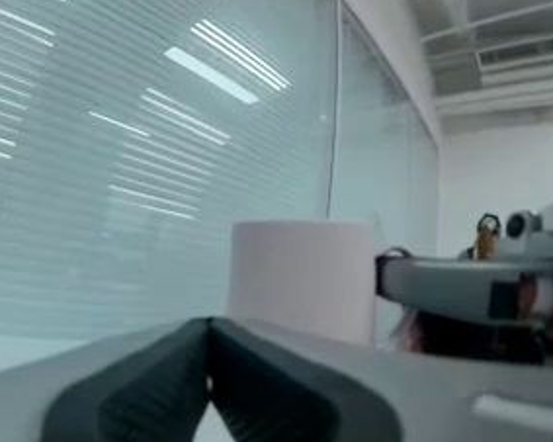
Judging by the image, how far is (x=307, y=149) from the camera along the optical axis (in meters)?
1.11

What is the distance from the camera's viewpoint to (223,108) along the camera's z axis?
770mm

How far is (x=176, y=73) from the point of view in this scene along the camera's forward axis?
2.105 ft

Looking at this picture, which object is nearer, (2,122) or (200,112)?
(2,122)

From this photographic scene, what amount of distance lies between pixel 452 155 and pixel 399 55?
172.6cm

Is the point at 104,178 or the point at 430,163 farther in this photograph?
the point at 430,163

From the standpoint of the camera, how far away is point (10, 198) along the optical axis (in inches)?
14.91

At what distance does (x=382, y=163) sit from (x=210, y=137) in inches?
51.15

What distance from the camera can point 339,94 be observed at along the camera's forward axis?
4.255 ft

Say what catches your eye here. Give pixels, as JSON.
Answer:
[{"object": "cup", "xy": [301, 276]}]

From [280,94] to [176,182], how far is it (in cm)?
52.7

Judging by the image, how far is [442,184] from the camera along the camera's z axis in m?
3.33

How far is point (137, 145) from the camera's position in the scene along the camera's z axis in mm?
577

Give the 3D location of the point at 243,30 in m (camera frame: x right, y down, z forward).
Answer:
(-0.078, -0.601, 0.819)

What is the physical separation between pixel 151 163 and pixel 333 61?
1058 mm

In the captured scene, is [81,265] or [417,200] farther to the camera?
[417,200]

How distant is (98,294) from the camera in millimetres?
530

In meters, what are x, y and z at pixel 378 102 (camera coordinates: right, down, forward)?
(0.645, -0.695, 1.746)
